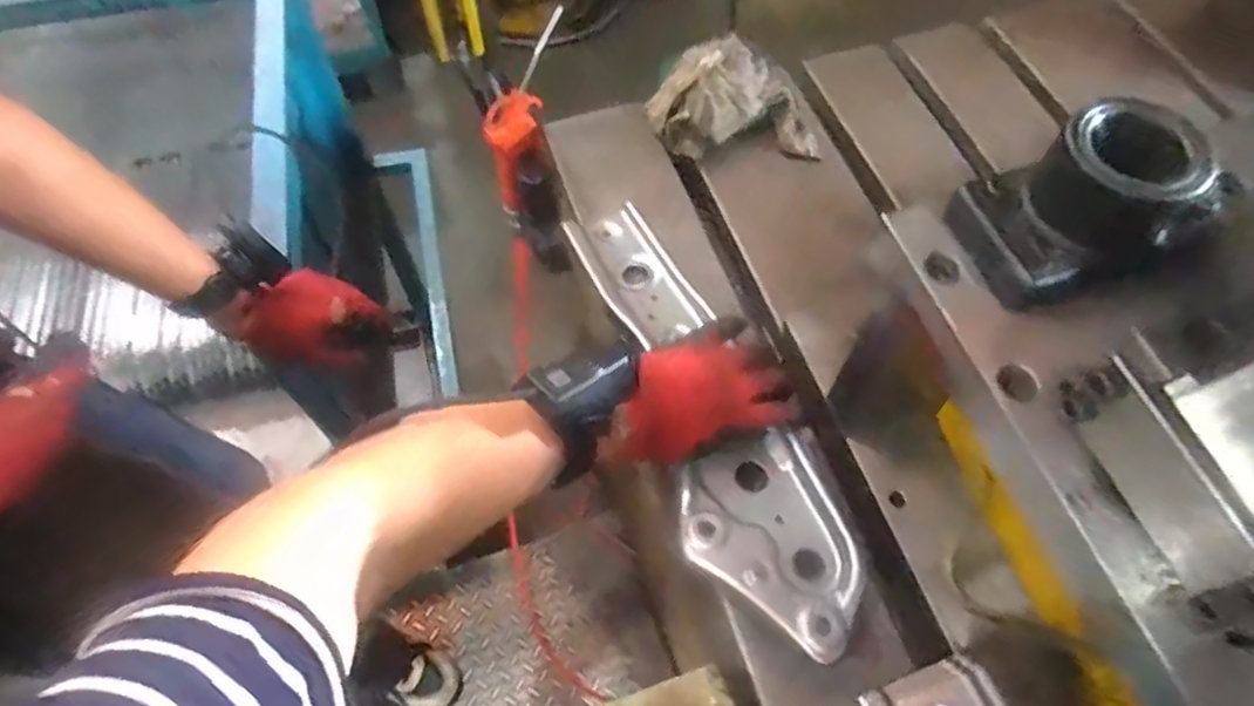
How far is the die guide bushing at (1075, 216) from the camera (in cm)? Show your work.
Edge pixels: (982, 278), (1204, 133)
True span ≈ 14.4 cm
Apparent span = √((1204 - 982)² + (278 - 133)²) = 265 px
Focal length ≈ 740 px
Depth = focal length × true span / apparent span = 740 × 14.4 / 265 = 40.2 cm
